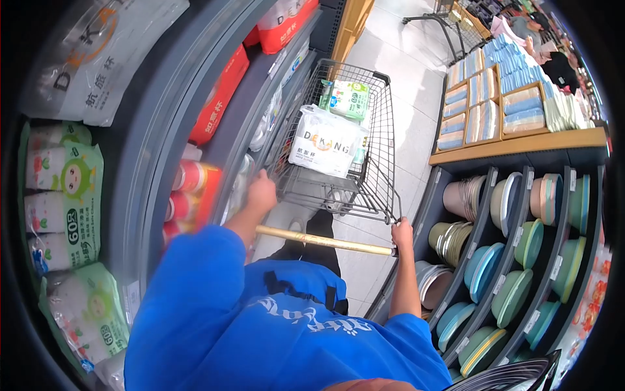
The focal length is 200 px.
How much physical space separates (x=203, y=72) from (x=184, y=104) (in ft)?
0.169

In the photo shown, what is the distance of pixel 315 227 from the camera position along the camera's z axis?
138.5cm

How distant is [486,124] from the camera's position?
0.901 metres

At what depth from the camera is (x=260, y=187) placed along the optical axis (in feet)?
2.006

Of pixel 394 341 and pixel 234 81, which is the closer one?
pixel 394 341

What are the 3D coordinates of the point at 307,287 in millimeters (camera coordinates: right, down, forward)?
(-10, 237, 530)

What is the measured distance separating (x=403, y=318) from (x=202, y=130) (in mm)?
683

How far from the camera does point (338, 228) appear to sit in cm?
163.9

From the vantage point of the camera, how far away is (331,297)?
0.573 meters

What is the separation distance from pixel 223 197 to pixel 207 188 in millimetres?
53

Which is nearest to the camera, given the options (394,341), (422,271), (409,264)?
(394,341)

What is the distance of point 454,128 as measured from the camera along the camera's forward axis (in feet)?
4.292

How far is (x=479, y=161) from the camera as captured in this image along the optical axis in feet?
3.342

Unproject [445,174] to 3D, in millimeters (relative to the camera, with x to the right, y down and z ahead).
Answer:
(1172, -251, 1454)

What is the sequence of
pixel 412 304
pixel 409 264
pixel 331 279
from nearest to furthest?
pixel 412 304 < pixel 409 264 < pixel 331 279

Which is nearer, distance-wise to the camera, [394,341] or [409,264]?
[394,341]

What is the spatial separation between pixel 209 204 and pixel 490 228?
4.933 ft

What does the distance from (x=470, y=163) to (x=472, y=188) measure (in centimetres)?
18.4

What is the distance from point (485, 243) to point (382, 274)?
3.307ft

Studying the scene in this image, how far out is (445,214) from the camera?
61.61 inches

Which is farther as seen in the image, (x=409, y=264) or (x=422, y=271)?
(x=422, y=271)

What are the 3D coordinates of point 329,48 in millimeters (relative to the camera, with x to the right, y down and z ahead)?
(88, -744, 753)

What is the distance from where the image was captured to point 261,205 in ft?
1.892
